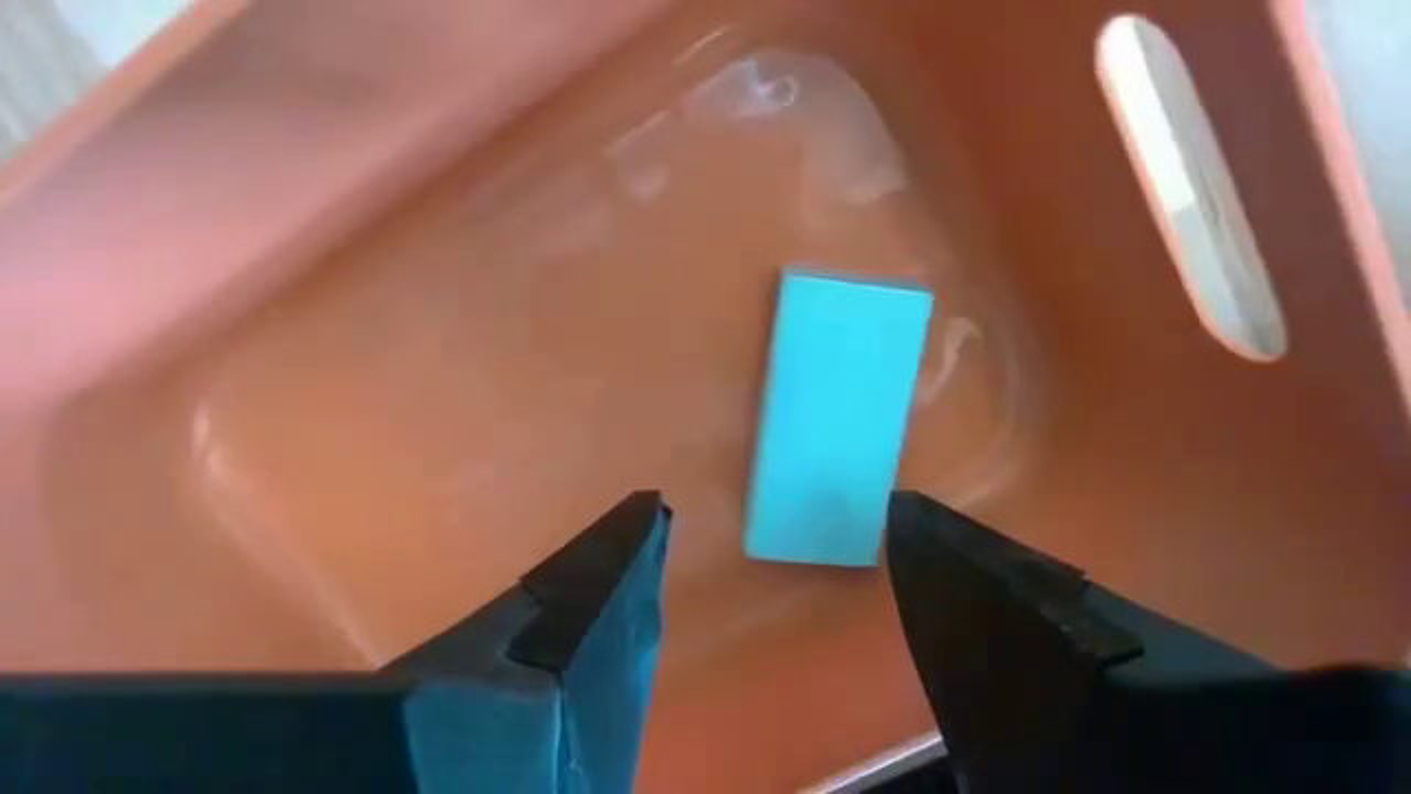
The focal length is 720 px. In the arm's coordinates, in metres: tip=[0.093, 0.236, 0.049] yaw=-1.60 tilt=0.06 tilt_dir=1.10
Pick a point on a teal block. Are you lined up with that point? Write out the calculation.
Teal block: pixel (838, 448)
Spot straight below the gripper: (777, 421)
Gap right in the picture ≈ 0.013 m
Gap up in the picture ≈ -0.006 m
Picture right, in the arm's axes = (cos(yaw), sin(yaw)) = (cos(-1.60), sin(-1.60)) = (-0.029, -1.000)
Picture up, in the arm's axes = (-sin(yaw), cos(yaw)) = (1.000, -0.029)
Move = gap right * picture right + gap up * picture up = 0.013 * (-0.029, -1.000) + (-0.006) * (1.000, -0.029) = (-0.006, -0.013) m
Target = tip + move = (0.093, 0.236) + (-0.006, -0.013) = (0.087, 0.223) m
Length of the move = sqrt((-0.006)^2 + (-0.013)^2) = 0.014 m
Lined up (within 0.02 m)? 0.014 < 0.02, so yes
